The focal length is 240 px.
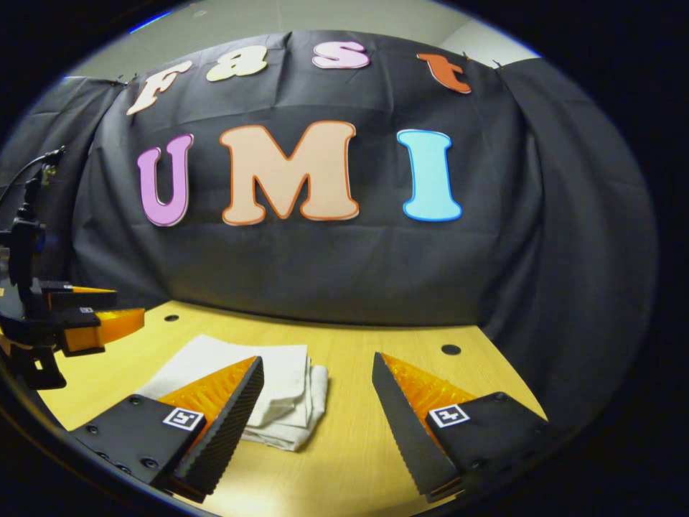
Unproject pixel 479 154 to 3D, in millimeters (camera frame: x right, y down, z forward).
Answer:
(376, -320, 488)

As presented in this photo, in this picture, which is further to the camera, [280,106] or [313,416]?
[280,106]

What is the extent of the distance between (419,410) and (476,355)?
50.4 centimetres

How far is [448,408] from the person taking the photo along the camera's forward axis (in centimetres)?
7.0

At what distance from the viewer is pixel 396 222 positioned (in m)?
0.553

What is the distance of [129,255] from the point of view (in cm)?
54.8

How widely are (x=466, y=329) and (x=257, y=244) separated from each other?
0.647 meters

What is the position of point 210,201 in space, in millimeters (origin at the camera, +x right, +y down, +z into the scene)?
(-359, -181, 531)

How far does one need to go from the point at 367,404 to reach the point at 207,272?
58.6 cm

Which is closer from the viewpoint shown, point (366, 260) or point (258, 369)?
point (258, 369)

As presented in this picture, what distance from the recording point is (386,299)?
1.970 feet

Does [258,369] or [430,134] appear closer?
[258,369]

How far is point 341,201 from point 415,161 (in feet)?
0.734

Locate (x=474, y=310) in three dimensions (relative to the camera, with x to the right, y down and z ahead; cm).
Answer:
(38.8, 16.8, 58.5)

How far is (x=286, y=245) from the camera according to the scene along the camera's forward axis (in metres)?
0.574

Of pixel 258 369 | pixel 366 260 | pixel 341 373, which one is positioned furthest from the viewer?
pixel 366 260

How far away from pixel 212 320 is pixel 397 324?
21.72 inches

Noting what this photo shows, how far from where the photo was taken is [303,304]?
609 mm

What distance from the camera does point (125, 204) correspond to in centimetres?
49.4

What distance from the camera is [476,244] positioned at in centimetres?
52.6

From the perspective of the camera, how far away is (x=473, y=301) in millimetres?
573

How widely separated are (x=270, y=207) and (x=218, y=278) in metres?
0.290

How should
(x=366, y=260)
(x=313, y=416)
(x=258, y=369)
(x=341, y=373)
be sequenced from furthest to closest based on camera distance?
1. (x=366, y=260)
2. (x=341, y=373)
3. (x=313, y=416)
4. (x=258, y=369)
